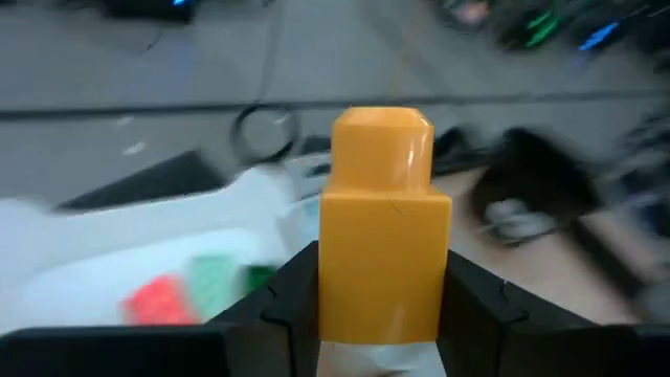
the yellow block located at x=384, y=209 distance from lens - 8 centimeters
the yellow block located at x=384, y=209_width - 3 centimeters
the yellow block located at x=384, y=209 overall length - 6 centimeters
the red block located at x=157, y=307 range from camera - 24 centimeters
